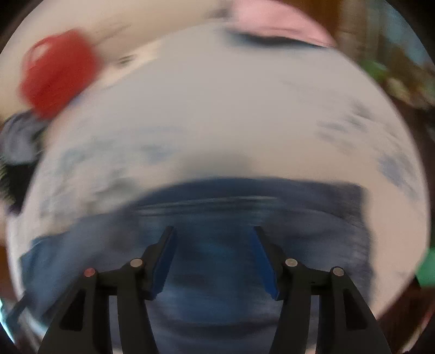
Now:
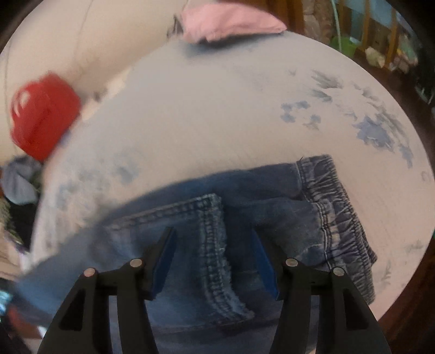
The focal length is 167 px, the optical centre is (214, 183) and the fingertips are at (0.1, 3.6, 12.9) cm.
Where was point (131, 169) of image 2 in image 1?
[160, 149]
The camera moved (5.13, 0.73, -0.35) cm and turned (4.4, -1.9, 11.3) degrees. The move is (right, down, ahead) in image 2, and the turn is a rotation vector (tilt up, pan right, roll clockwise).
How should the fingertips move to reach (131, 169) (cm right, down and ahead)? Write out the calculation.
Match in image 1: (160, 149)
Lens distortion: too large to triangulate
Depth ≈ 23.8 cm
Right of the camera ≈ -12.9 cm
Down from the camera ≈ -2.2 cm
From the fingertips = (right, down, depth) − fingertips = (-12.9, -2.2, 23.8) − (0.1, 3.6, 12.9) = (-13.0, -5.8, 10.9) cm
Would the fingertips close on that exact spot? no
